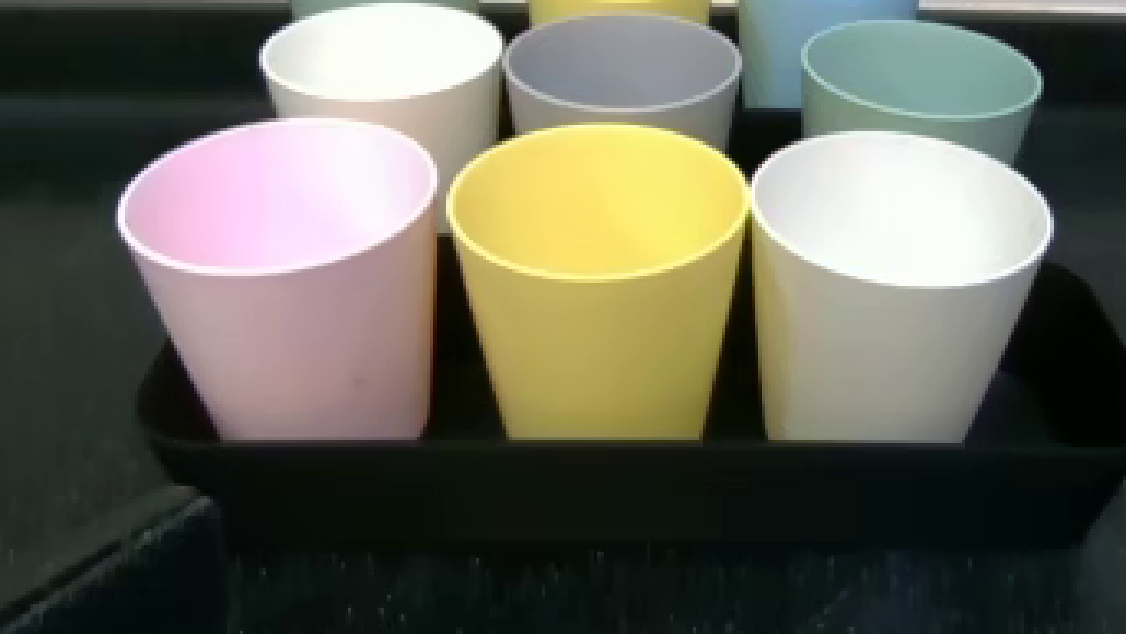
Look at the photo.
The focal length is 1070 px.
Should a centred tool travel away from or towards the left side of the frame to grab the pink cup @ (280, 215)?
towards

In the camera view, does sliding the yellow cup @ (602, 208) toward the white cup @ (901, 241) mean moving it right or left?
right

With x increasing to the right across the image, is the x-coordinate of the pink cup @ (280, 215) greater than that of the white cup @ (901, 241)?
no

